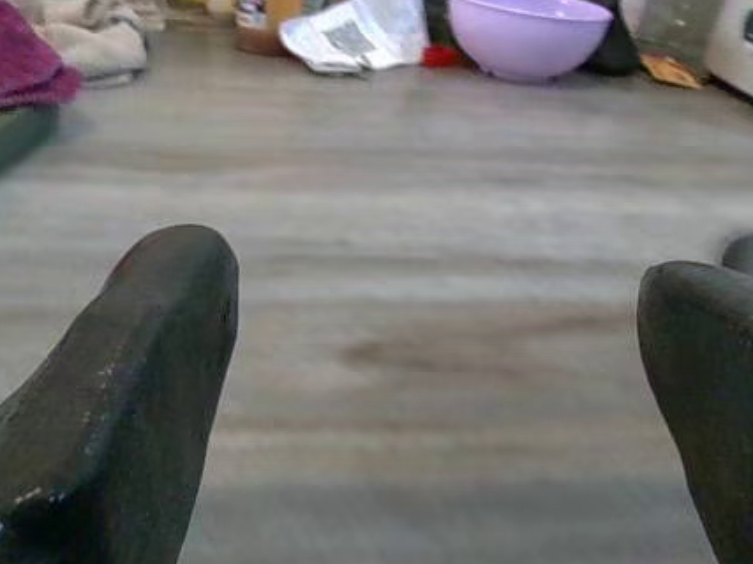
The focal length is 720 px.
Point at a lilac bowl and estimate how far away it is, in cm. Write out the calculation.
Location: (510, 32)
Edges: (450, 23), (596, 47)
Apparent size = sqrt((596 - 450)^2 + (47 - 23)^2) = 148 px
True size: about 12.3 cm
Distance = focal length * true size / apparent size = 720 * 12.3 / 148 = 59.8 cm
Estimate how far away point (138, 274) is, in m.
0.09
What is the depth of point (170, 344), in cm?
7.4
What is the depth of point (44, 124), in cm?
37.4
